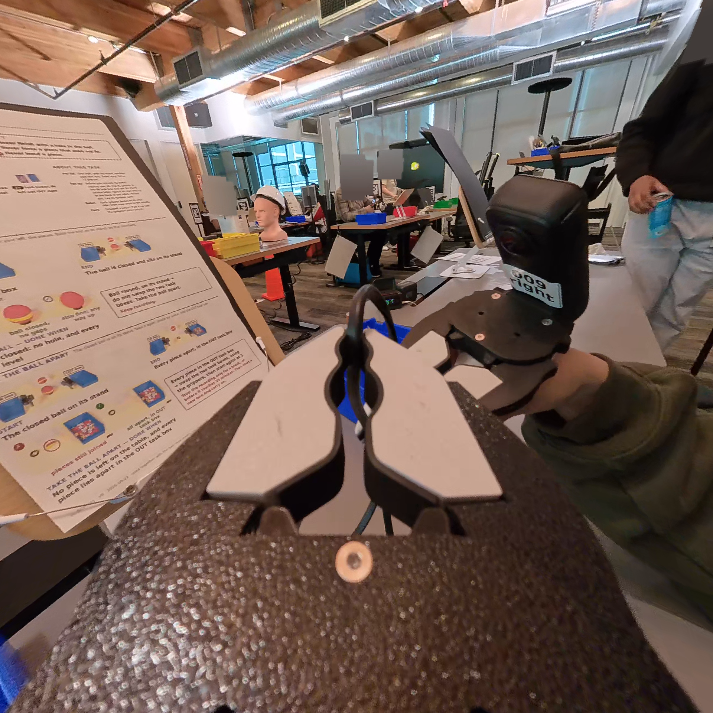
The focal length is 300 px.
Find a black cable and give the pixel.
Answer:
[357, 316]

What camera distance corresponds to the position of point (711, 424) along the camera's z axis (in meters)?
0.226

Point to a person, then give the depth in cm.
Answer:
(675, 200), 105.6 cm

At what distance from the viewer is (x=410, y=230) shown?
367.2 centimetres

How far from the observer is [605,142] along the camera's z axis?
2.074 m

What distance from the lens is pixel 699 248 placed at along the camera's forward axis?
3.570 feet

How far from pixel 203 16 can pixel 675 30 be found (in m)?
6.082

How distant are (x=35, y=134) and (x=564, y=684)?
1.961ft

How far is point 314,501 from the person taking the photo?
71 mm

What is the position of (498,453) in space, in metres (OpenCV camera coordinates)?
(0.034, 0.023, 0.072)

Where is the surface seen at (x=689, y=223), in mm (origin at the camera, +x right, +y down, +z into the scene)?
(1179, -472, 1061)

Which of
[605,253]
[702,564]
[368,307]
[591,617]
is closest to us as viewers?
[591,617]

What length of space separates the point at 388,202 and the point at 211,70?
2.972 meters

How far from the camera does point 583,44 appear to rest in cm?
488.3

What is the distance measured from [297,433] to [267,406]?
1.4cm

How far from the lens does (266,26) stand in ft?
11.380

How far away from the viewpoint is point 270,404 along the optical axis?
0.279 feet

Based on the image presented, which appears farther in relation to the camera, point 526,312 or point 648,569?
point 648,569
